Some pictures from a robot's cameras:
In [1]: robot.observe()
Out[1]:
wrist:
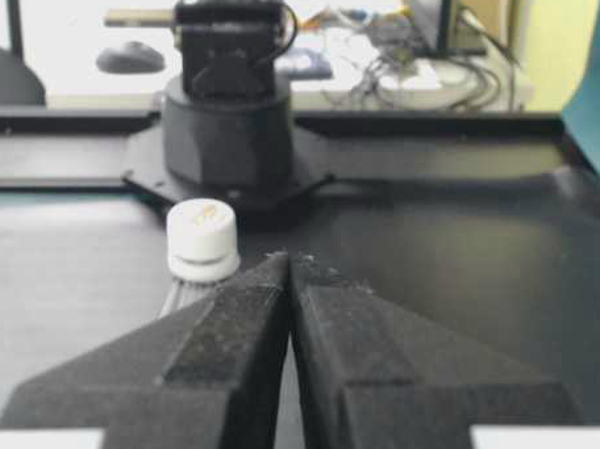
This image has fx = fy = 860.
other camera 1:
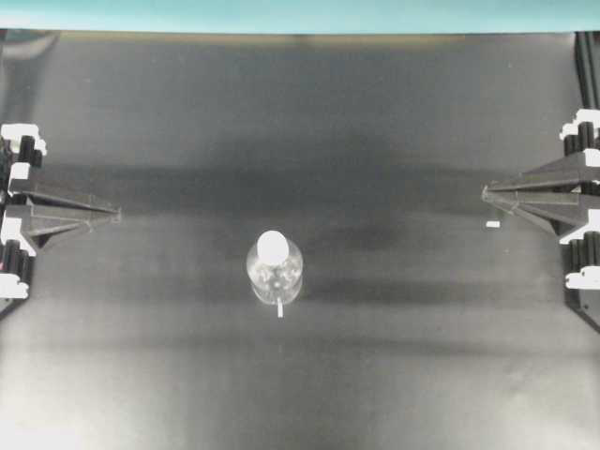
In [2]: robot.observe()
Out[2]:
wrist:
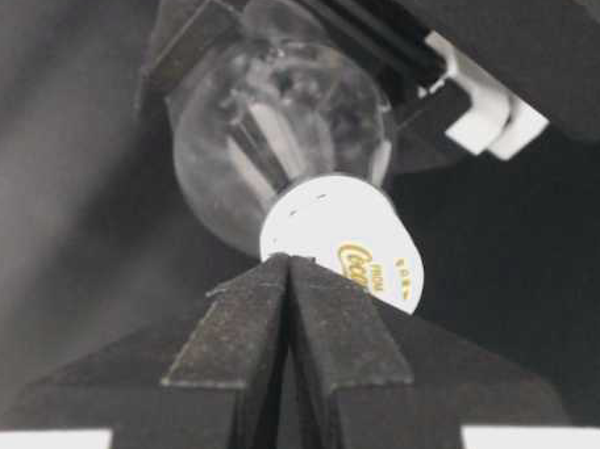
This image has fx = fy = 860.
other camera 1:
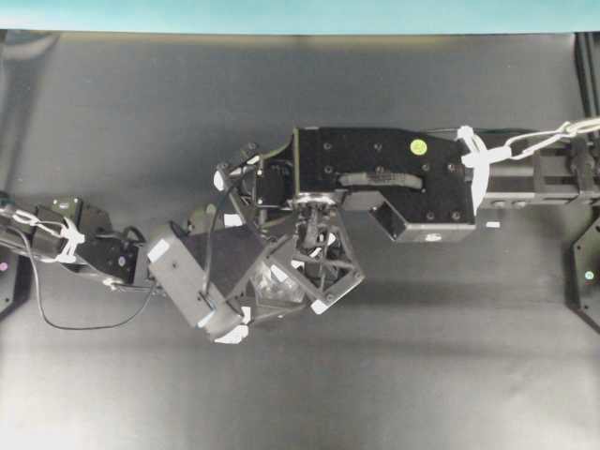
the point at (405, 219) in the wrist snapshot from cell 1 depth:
31.0 in
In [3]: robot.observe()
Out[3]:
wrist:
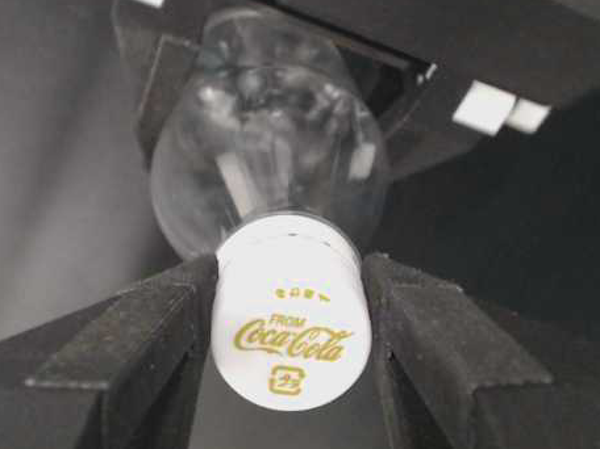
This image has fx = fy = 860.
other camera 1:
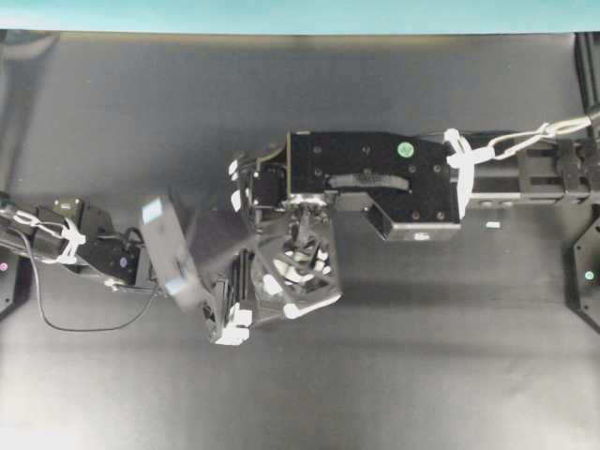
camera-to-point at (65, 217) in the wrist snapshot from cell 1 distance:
30.2 in
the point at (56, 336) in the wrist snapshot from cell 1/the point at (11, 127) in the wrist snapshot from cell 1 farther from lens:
The point at (11, 127) in the wrist snapshot from cell 1
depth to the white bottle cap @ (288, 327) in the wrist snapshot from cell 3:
6.5 in
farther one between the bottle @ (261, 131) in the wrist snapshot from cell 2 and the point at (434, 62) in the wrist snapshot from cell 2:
The point at (434, 62) in the wrist snapshot from cell 2
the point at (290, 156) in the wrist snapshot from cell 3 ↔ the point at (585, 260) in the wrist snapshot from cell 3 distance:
8.3 in
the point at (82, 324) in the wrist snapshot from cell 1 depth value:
24.6 in
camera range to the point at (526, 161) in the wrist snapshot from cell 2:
14.6 in
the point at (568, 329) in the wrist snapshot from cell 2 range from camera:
16.0 in
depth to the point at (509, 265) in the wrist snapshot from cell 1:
28.3 in
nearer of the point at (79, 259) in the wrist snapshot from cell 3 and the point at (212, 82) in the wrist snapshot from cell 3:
The point at (212, 82) in the wrist snapshot from cell 3
